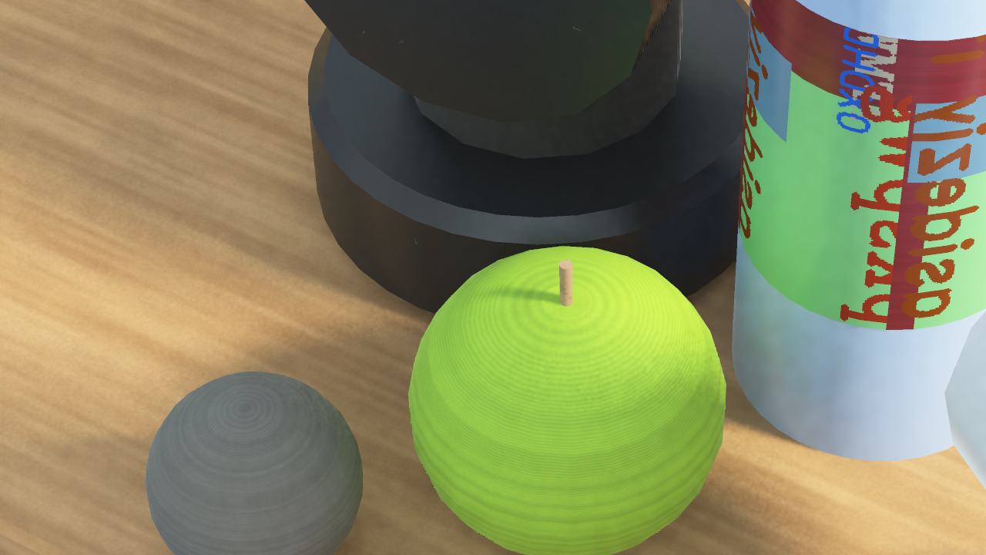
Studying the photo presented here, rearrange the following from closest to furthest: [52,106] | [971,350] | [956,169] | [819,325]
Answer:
[971,350] → [956,169] → [819,325] → [52,106]

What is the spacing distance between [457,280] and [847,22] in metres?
0.13

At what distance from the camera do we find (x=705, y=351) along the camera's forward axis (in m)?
0.53

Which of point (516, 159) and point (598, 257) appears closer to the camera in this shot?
point (598, 257)

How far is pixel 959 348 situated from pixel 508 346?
9.5cm

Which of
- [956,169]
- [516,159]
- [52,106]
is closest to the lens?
[956,169]

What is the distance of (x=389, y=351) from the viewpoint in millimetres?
590

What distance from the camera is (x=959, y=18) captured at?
1.572ft

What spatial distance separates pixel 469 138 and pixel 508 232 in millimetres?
26

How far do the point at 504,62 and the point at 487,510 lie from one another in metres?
0.09

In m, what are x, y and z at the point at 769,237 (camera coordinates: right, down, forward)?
(0.055, -0.008, 0.538)

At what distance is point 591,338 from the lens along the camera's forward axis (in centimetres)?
51.4

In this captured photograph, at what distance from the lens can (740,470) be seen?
56.4 cm

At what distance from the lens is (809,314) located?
0.54 meters

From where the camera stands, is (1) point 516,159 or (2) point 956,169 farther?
(1) point 516,159

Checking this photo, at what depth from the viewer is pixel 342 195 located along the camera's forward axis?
59.2cm

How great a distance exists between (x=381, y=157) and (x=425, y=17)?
0.05 meters

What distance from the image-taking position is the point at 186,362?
1.934ft

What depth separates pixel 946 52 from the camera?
0.48m

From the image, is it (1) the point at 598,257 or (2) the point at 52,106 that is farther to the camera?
(2) the point at 52,106

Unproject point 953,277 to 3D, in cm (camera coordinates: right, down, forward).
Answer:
(8.9, 0.0, 52.8)

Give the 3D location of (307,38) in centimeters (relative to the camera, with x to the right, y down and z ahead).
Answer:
(-4.5, -5.8, 66.3)

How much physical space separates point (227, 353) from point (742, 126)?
0.12m
